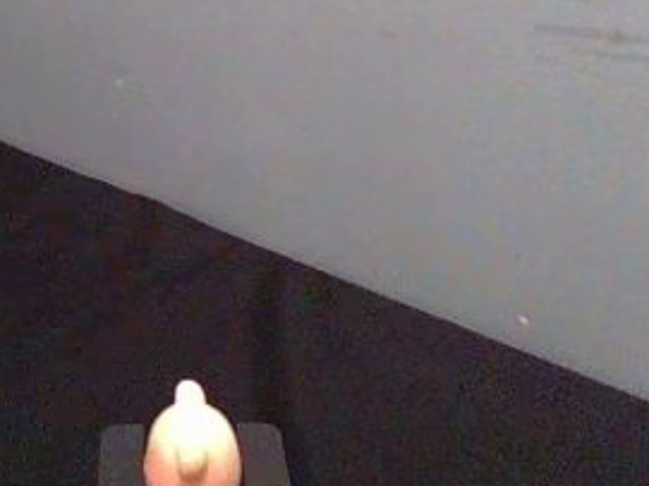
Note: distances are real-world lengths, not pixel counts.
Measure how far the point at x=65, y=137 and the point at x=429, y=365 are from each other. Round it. roughly 0.33 m
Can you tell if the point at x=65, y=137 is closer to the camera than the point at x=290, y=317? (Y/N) N
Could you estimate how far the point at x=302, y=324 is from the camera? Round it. roughly 0.49 m
